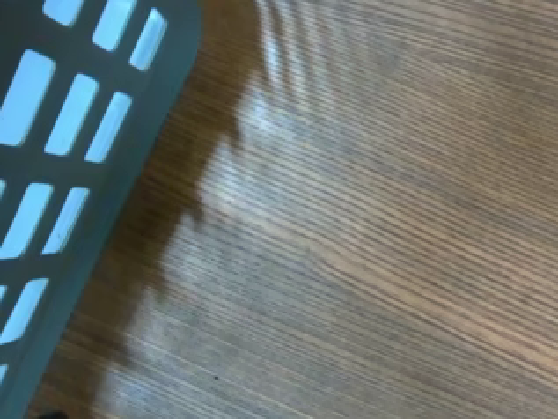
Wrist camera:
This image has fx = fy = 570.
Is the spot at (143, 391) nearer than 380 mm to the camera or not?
yes

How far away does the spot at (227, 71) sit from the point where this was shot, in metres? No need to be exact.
0.26 m

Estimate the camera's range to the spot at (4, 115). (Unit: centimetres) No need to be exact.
16 cm

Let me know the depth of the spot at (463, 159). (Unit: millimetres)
225 mm

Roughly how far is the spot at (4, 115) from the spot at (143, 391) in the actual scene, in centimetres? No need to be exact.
14 cm

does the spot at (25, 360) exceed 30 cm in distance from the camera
no

